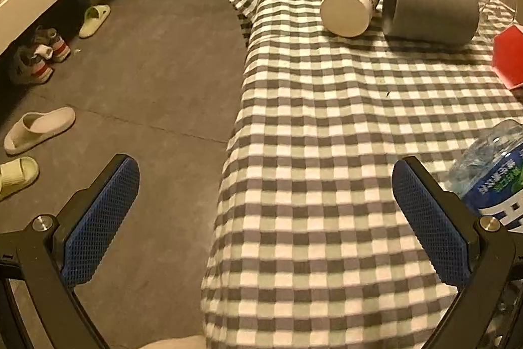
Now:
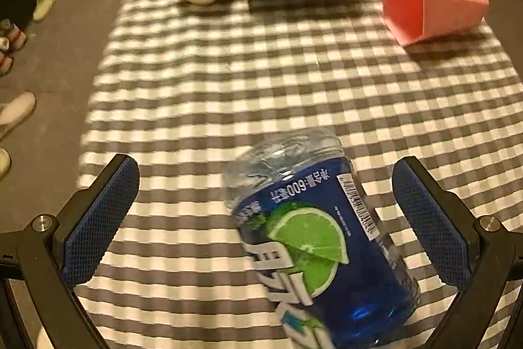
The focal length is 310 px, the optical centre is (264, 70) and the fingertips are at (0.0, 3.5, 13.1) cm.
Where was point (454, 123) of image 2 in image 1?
out of view
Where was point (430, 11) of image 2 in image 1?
out of view
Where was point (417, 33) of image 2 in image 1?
out of view
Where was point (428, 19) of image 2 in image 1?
out of view
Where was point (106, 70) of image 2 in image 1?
[261, 85]
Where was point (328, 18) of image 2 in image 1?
[453, 63]
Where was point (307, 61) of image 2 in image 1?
[449, 96]
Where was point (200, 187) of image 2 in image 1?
[386, 199]
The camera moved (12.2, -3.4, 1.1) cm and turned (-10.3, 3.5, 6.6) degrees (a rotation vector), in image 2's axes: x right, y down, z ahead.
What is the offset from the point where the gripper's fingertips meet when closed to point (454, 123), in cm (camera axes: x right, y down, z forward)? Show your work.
In image 1: out of view, so can't triangulate
Estimated depth ≈ 20.9 cm
Right of the camera ≈ 15.1 cm
Down from the camera ≈ 4.2 cm
From the fingertips = (right, down, depth) − fingertips = (15.1, 4.2, 20.9) − (0.0, 3.5, 13.1) = (15.1, 0.7, 7.8) cm
Between the fingers? no
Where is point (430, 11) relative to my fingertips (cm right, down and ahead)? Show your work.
In image 1: out of view, so can't triangulate
Estimated depth ≈ 21.8 cm
Right of the camera ≈ 13.2 cm
Down from the camera ≈ -4.7 cm
From the fingertips = (right, down, depth) − fingertips = (13.2, -4.7, 21.8) − (0.0, 3.5, 13.1) = (13.2, -8.2, 8.7) cm
Between the fingers? no
